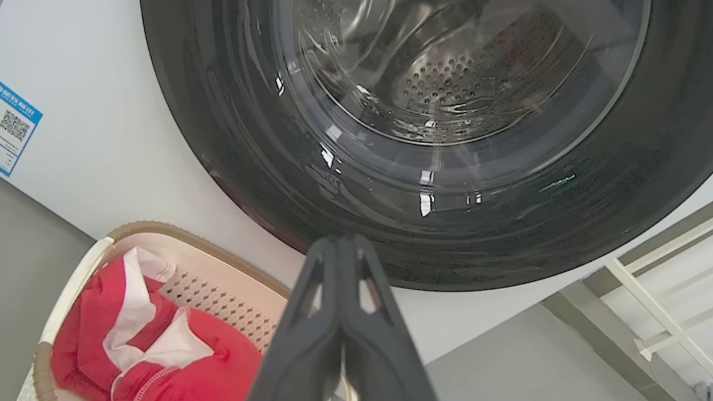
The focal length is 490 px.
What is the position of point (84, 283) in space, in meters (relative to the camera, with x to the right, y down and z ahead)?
(-0.218, 0.067, 0.389)

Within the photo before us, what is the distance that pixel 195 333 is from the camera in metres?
0.465

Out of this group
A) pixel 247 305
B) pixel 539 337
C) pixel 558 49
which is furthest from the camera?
pixel 539 337

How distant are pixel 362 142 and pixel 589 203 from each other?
197 mm

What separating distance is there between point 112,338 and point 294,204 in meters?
0.196

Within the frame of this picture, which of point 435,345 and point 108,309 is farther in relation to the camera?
point 435,345

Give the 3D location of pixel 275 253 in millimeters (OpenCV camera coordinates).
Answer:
(-84, 55, 509)

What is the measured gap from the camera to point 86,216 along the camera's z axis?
0.508 m

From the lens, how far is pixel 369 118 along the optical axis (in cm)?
42.5

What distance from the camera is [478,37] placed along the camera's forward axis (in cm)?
38.3

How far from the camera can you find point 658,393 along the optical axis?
145.4 cm

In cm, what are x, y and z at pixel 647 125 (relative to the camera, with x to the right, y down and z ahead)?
(22.3, -5.7, 36.3)

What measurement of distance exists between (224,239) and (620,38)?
1.317 ft

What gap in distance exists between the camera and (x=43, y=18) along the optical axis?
0.384m

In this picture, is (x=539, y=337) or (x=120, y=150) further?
(x=539, y=337)

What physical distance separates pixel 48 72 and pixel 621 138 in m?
0.486

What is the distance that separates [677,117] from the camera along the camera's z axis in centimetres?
35.3

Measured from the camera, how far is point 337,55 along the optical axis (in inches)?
15.62

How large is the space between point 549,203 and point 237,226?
0.297m

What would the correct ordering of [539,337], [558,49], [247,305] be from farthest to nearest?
[539,337] → [247,305] → [558,49]

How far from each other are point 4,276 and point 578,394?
124.4cm

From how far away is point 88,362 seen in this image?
0.425m

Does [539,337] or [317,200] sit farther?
[539,337]
